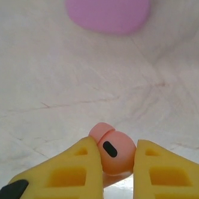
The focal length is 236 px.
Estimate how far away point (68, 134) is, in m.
0.193
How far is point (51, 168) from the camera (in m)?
0.069
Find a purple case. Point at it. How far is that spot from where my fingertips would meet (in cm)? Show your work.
Where the fingertips would meet: pixel (117, 154), depth ≈ 9.3 cm
Purple case: pixel (108, 1), depth ≈ 16.0 cm
Forward = object depth - fingertip depth = 16.0 - 9.3 = 6.7 cm
Right of the fingertips ≈ -0.5 cm
Down from the fingertips ≈ -7.8 cm
Total distance = √(forward² + right² + down²) = √(6.7² + (-0.5)² + (-7.8)²) = 10.3 cm
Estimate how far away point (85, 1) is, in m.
0.163
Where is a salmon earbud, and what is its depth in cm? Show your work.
Position in the image: (118, 151)
Opposite edges: (101, 154), (133, 141)
Size in pixels = √((133 - 101)² + (154 - 141)²) = 35 px
Physical size ≈ 1.2 cm
Distance from the camera = focal length · physical size / size in pixels = 236 · 1.2 / 35 = 8.1 cm
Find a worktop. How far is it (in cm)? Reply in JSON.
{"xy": [16, 71], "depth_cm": 20.1}
